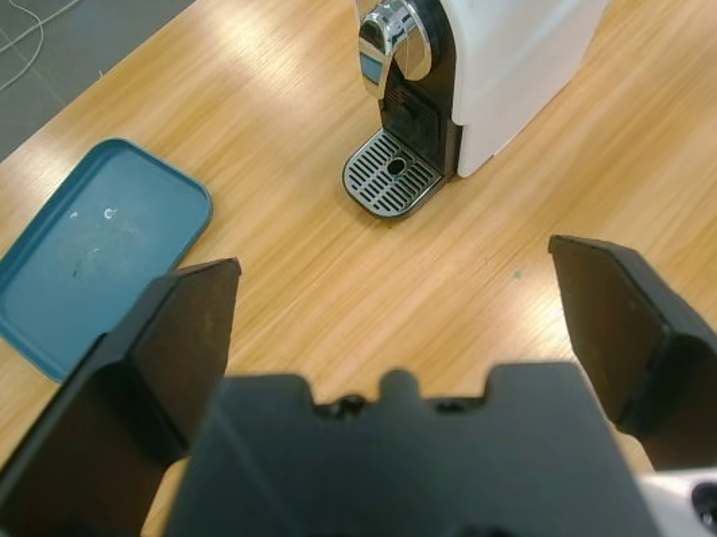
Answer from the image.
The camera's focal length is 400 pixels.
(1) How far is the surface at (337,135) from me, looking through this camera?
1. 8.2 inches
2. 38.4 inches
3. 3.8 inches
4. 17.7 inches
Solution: 4
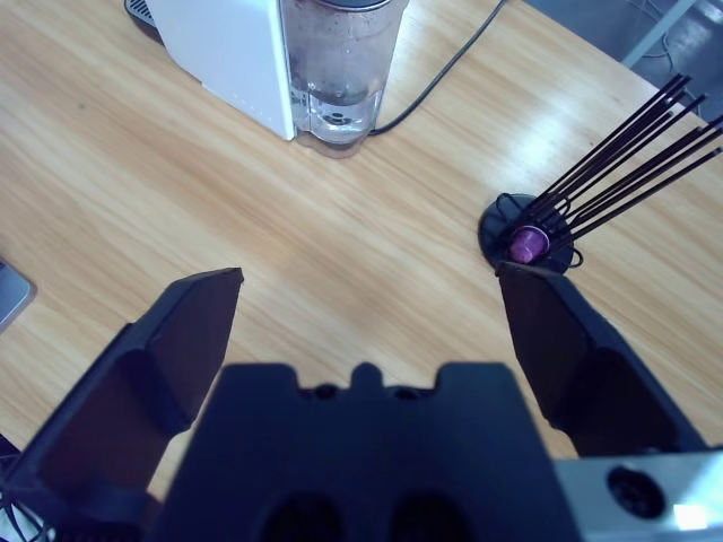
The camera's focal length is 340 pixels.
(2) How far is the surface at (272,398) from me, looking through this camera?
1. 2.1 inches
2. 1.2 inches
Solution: 1
